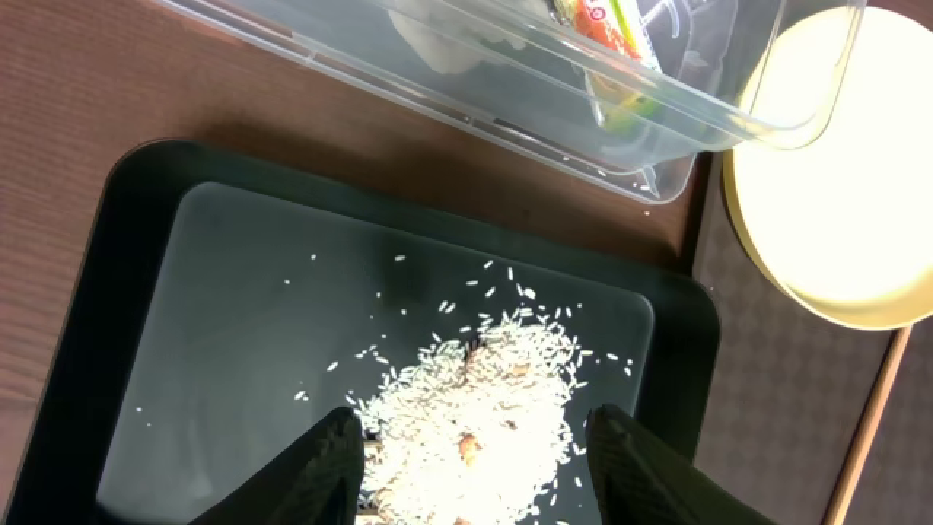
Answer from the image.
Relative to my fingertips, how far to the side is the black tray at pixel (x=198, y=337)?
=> Roughly 12.4 cm left for the black tray.
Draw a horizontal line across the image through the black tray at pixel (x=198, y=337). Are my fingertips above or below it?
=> The fingertips appear below the black tray at pixel (x=198, y=337) in the image.
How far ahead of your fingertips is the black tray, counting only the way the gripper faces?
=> Roughly 10.8 cm.
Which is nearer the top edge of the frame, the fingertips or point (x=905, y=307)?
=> Point (x=905, y=307) is nearer the top of the frame than the fingertips.
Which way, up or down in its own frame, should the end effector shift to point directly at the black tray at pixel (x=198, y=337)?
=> You'd move down.
